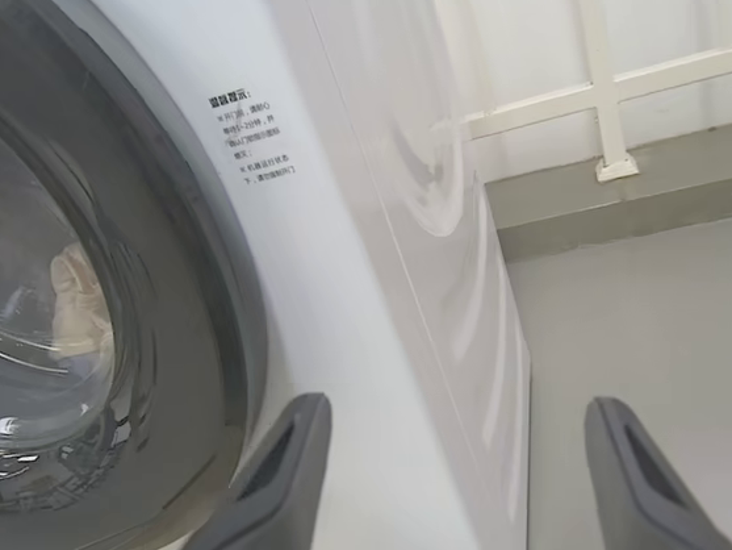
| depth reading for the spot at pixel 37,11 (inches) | 11.6 |
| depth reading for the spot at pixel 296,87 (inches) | 12.3 |
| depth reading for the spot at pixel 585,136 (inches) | 42.9 |
